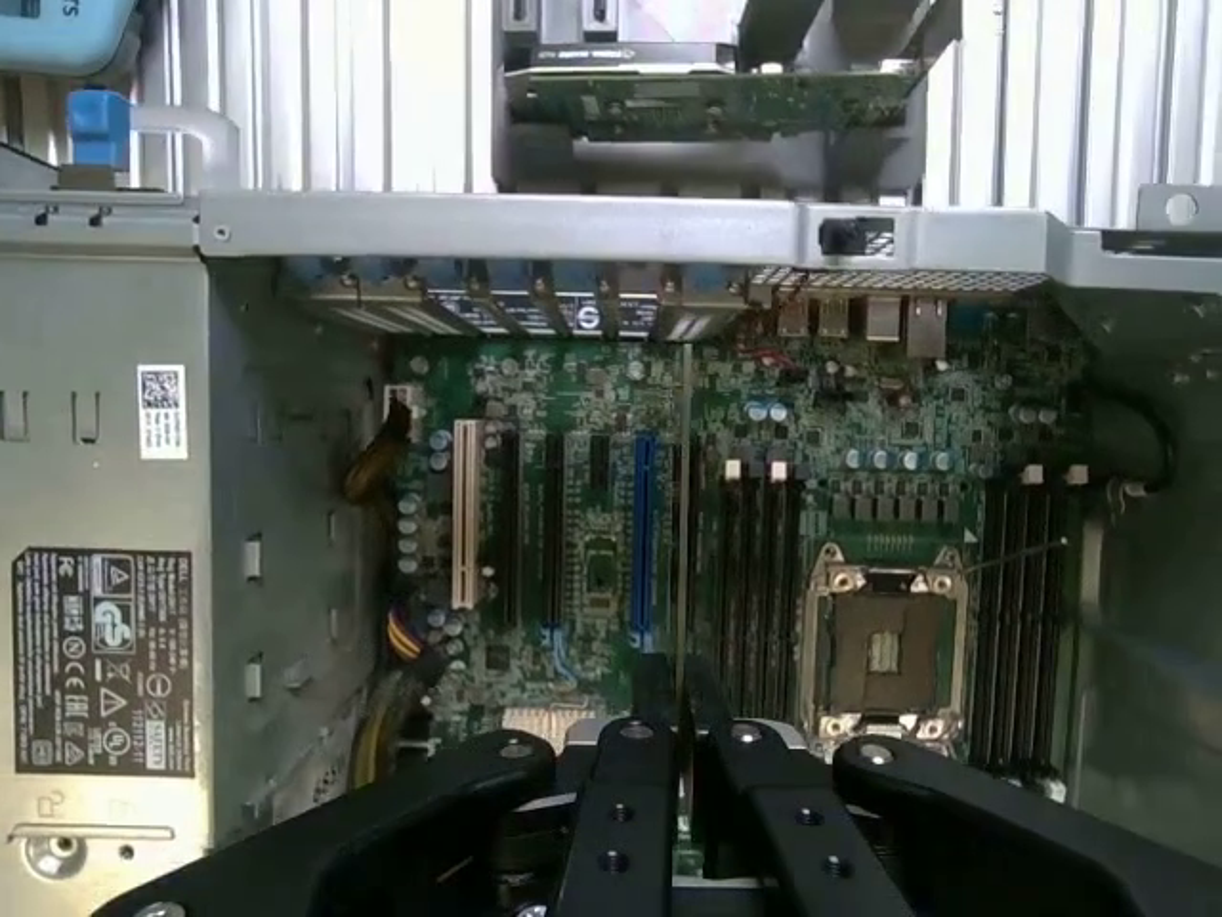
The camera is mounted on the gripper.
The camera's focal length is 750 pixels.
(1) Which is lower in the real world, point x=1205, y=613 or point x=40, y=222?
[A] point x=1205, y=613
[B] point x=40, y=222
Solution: [A]
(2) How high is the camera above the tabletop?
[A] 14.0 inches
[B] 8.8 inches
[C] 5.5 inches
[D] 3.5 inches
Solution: [A]
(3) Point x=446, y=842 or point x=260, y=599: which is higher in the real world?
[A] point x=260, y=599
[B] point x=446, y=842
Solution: [B]
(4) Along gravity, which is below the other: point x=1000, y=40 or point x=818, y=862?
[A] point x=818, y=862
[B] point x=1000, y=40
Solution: [B]
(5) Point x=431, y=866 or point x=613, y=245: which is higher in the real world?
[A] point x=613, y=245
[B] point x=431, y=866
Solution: [B]
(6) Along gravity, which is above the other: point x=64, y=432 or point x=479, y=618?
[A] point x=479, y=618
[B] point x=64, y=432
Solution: [B]
